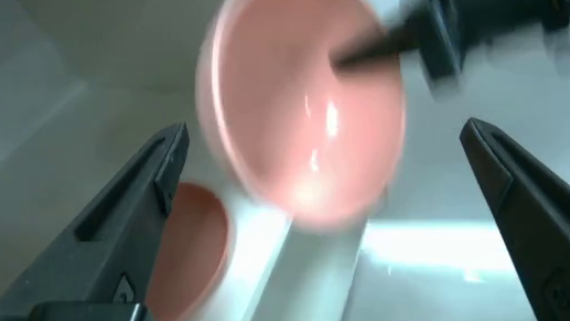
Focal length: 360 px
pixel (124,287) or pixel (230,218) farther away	pixel (230,218)
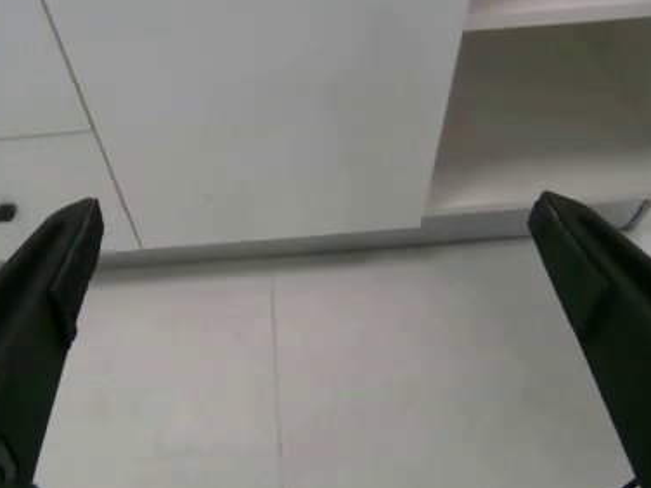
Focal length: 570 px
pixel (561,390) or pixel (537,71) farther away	pixel (537,71)
